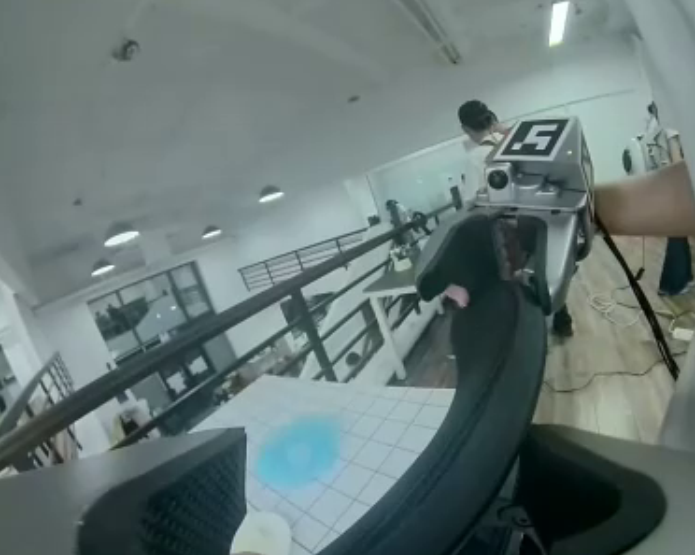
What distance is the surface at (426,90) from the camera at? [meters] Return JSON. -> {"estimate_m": 4.386}
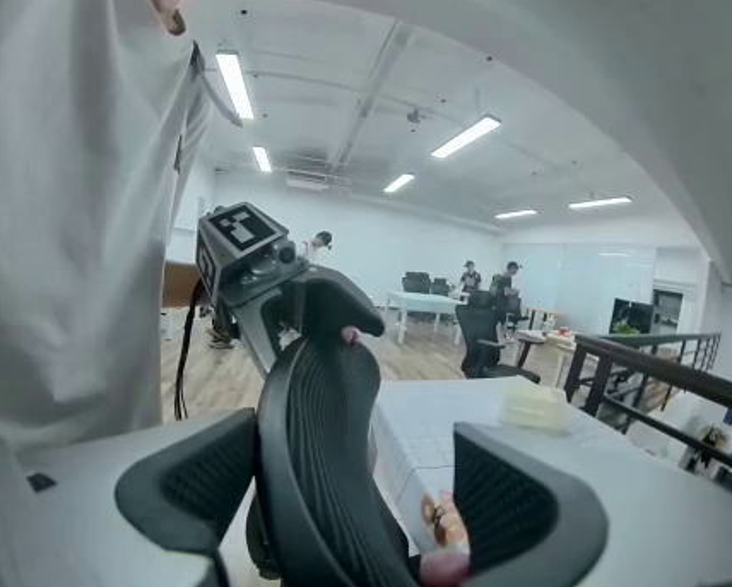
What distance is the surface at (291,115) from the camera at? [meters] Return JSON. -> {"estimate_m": 3.457}
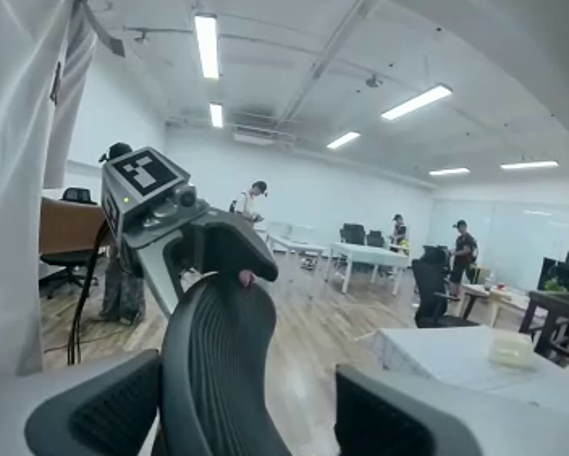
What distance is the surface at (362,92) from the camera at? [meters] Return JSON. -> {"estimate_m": 4.107}
